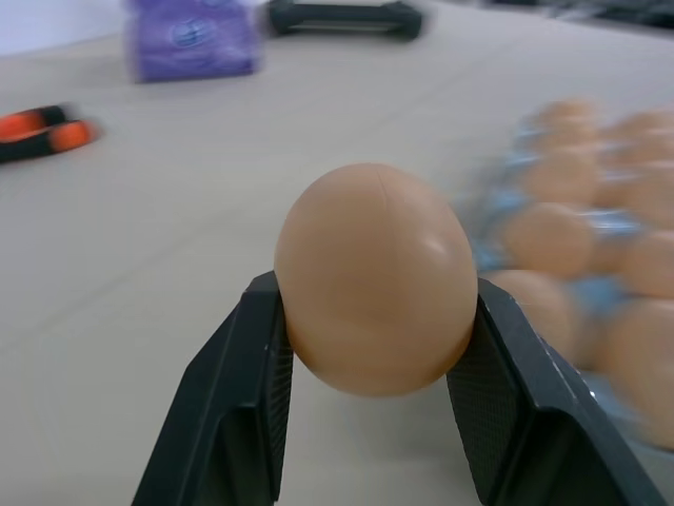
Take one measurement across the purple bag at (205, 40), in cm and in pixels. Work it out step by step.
True size ~ 12.0 cm
Endpoints: (129, 40), (260, 40)
Size in pixels = 260 - 129 = 131 px
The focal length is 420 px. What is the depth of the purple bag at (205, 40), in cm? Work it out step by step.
Depth = focal length * true size / size in pixels = 420 * 12.0 / 131 = 38.5 cm
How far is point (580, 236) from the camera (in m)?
0.156
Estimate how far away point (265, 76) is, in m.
0.419
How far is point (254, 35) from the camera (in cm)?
40.8
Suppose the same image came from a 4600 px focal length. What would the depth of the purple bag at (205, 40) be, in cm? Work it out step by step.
Depth = focal length * true size / size in pixels = 4600 * 12.0 / 131 = 421.4 cm
